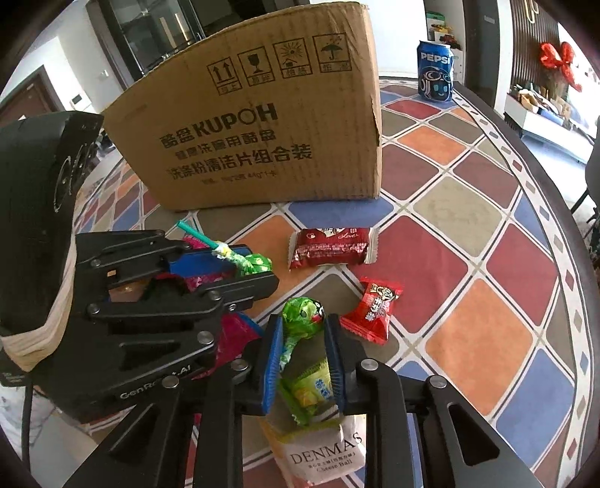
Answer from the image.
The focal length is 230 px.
**Any small red candy pack in view? Reply YES or NO.**
YES

**Judging from the image, how far is the point at (263,452) from the point at (353,443), in cm? Just the number.**
6.0

